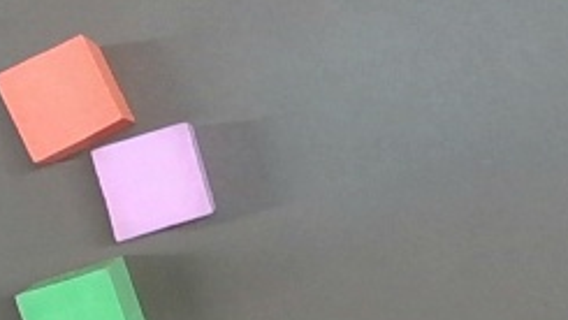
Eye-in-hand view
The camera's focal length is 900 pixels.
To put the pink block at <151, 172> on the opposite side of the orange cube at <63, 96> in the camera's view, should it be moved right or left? Left
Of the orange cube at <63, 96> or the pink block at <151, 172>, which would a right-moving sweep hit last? The pink block
